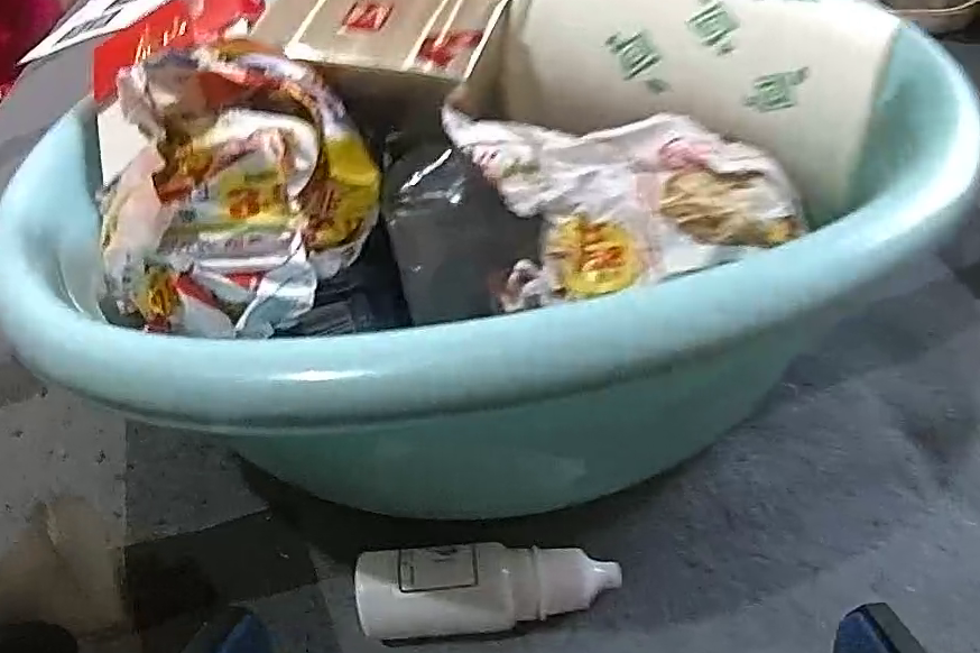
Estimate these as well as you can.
Input: The small white dropper bottle — how wide is it in reality?
Output: About 21 mm.
Input: In this picture, how far from the camera is the small white dropper bottle?
Output: The small white dropper bottle sits about 147 mm away.
Input: what length is the small white dropper bottle
Output: Around 61 mm, longest side.
Input: Can you tell how far the teal basin is from the camera?
Output: Around 87 mm.
